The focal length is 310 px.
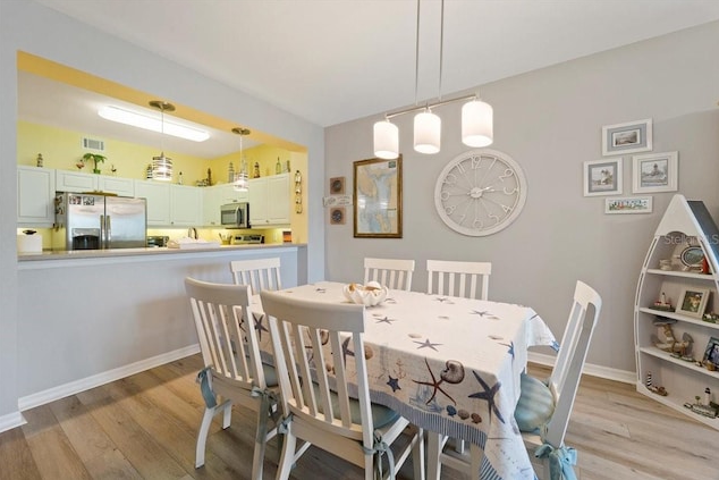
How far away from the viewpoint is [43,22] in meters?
1.90

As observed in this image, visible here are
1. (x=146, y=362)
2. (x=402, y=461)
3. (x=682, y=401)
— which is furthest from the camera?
(x=146, y=362)

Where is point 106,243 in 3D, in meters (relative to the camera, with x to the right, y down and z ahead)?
(-3.43, 0.04, 4.16)

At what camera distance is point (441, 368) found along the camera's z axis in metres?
1.08

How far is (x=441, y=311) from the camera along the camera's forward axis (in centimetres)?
169

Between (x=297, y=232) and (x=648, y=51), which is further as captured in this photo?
(x=297, y=232)

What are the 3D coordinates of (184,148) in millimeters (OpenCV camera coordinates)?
(-2830, -1485, 4972)

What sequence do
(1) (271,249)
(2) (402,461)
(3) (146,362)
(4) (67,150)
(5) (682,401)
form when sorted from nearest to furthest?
(2) (402,461)
(5) (682,401)
(3) (146,362)
(1) (271,249)
(4) (67,150)

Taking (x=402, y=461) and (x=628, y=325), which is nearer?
(x=402, y=461)

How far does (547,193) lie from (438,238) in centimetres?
104

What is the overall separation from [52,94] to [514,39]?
427 cm

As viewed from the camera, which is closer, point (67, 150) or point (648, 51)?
point (648, 51)

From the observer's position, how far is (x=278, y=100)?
3274 mm

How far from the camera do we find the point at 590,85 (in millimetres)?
2449

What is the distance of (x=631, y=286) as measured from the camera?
235 centimetres

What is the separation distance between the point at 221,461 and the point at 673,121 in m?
3.56

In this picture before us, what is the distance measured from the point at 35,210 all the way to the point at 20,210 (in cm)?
13

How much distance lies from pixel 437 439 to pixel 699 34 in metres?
3.07

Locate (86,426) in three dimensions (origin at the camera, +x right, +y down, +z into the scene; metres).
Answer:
(-1.64, 1.12, 1.85)

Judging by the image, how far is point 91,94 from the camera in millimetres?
3037

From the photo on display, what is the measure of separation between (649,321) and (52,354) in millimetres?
4209

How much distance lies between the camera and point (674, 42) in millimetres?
2167

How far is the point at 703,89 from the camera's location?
208 centimetres
